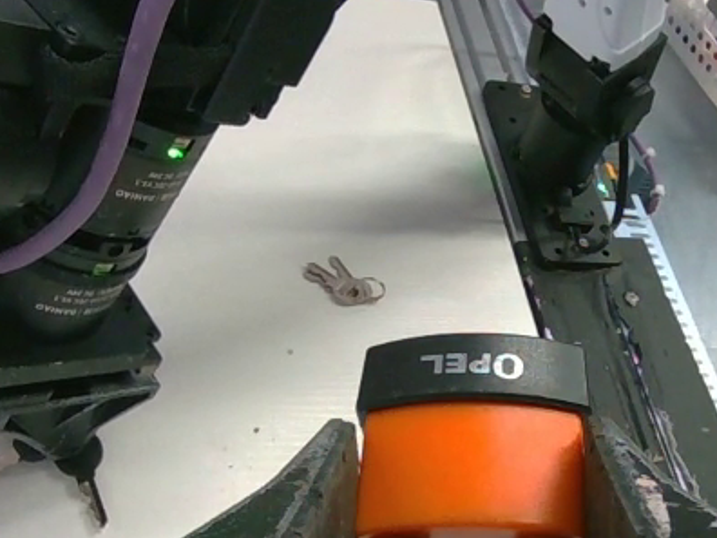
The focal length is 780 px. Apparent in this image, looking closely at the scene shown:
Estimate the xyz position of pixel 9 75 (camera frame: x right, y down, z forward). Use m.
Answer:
(-0.092, -0.051, 0.232)

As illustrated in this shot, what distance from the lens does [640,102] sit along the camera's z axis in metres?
0.52

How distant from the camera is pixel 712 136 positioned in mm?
716

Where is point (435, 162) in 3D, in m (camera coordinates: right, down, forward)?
(0.061, -0.081, 0.609)

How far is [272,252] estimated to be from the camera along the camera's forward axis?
519mm

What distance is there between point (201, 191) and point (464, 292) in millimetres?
185

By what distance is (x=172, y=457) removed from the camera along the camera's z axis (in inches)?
16.51

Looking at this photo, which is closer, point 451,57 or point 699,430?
point 699,430

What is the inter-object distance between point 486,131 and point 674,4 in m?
0.30

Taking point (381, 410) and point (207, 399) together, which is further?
point (207, 399)

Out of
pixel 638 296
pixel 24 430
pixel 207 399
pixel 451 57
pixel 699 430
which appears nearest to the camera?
pixel 24 430

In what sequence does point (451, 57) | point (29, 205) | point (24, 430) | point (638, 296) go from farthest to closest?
point (451, 57) → point (638, 296) → point (24, 430) → point (29, 205)

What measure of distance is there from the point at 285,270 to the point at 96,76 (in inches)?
10.94

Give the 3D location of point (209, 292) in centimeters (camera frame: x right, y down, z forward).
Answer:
(-8.7, 1.5, 49.0)

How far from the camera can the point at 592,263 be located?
1.848 ft

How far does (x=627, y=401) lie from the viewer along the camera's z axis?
0.50m

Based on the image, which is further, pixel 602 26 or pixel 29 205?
pixel 602 26

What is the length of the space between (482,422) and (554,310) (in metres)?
0.41

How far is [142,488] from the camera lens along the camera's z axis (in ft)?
1.33

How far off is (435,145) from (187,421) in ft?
0.98

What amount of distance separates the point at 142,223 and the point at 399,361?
0.17m

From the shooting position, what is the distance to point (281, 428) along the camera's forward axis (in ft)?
1.45

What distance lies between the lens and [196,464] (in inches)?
16.47
